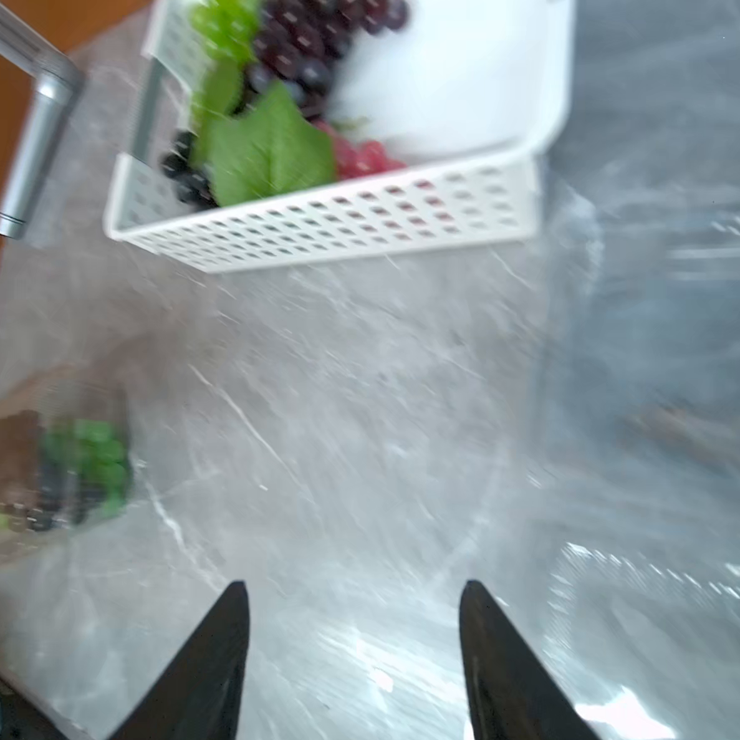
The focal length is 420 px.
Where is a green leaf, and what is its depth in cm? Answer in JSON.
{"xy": [273, 154], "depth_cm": 25.2}
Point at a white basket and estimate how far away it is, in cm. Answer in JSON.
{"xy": [456, 201], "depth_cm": 20.5}
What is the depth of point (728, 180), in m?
0.20
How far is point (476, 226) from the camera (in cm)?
23.0
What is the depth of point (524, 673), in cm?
6.8
